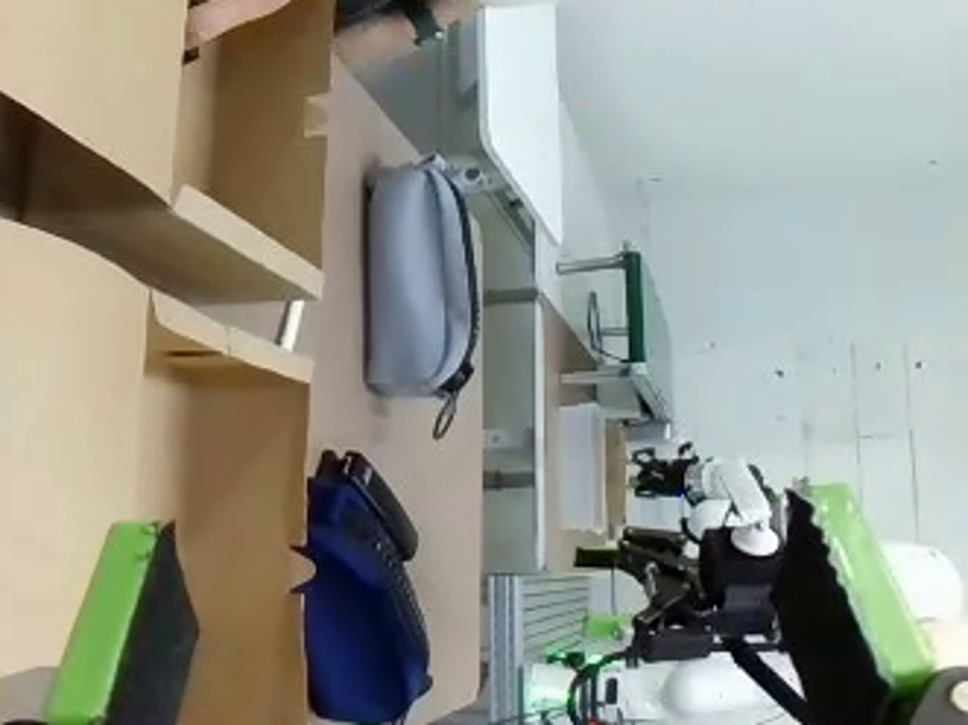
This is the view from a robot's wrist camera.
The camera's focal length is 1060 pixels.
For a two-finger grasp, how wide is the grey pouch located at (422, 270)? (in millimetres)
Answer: 101
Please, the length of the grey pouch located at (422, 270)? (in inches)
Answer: 8.5
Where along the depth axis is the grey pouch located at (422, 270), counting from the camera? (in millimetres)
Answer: 951
